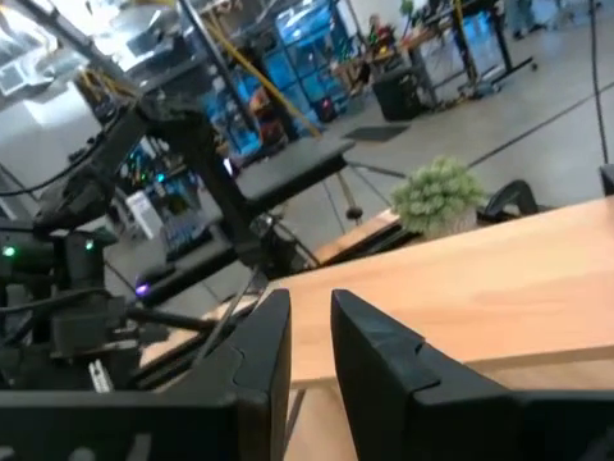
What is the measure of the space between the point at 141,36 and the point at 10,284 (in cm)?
466.0

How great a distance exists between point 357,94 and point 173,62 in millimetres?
2181

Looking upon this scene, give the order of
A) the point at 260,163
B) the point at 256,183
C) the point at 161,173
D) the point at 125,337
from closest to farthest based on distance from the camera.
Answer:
the point at 125,337 < the point at 256,183 < the point at 260,163 < the point at 161,173

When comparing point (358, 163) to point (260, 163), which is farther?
point (358, 163)

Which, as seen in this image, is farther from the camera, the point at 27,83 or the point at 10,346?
the point at 27,83

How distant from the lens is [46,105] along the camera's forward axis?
436.4cm

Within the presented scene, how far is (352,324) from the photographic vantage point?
0.279 ft

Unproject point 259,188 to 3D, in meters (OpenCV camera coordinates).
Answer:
(-0.134, -0.115, 1.142)

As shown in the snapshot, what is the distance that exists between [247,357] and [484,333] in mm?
310

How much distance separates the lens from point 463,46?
4.531 m

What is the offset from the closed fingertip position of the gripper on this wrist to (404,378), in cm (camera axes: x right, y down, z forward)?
(1.2, 0.3, -4.6)

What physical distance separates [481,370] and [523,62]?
5264 mm

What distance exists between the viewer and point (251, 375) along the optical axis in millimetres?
62

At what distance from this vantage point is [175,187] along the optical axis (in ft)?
11.859

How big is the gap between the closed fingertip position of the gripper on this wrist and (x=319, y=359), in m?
0.300

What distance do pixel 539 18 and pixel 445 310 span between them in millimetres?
5595

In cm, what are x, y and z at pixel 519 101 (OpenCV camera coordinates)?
(192.7, -116.9, 390.7)

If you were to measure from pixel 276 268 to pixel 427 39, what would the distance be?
4.606m

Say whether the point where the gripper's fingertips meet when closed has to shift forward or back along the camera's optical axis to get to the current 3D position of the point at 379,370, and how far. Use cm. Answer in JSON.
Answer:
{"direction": "back", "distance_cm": 3.9}

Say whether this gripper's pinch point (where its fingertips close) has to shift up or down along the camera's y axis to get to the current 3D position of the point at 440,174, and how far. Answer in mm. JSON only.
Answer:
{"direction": "up", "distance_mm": 111}

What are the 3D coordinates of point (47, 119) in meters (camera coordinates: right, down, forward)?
(-2.888, -1.236, 4.395)

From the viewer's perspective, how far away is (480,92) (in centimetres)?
453.3

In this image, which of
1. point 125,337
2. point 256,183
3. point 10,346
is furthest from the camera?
point 256,183

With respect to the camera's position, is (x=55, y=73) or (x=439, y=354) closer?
(x=439, y=354)

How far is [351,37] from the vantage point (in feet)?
15.945

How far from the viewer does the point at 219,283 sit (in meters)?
1.105

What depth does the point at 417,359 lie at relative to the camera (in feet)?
0.227
